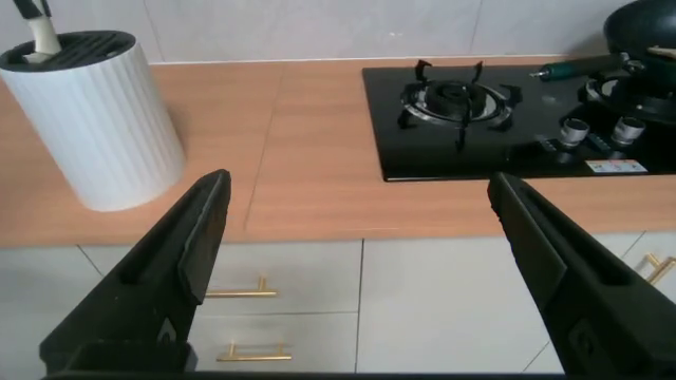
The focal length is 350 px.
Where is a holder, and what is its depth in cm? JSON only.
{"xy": [94, 116], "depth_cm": 40.3}
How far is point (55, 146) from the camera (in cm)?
41.8
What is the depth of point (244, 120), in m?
0.66
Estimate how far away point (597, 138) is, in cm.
60.5
